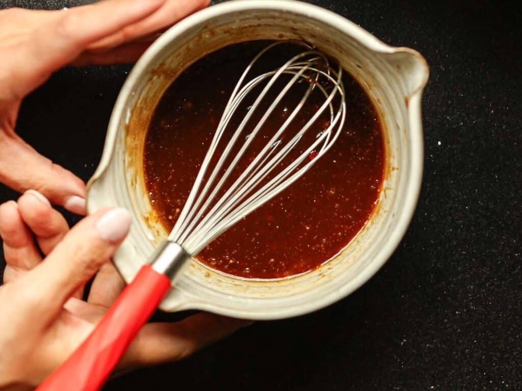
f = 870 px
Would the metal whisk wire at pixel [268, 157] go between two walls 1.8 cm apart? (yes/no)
No.
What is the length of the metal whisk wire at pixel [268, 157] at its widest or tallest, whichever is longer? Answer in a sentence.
I'd put the metal whisk wire at pixel [268, 157] at 11.2 cm.
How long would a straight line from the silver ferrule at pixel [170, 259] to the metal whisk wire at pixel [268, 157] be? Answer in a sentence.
The distance is about 8.0 cm.
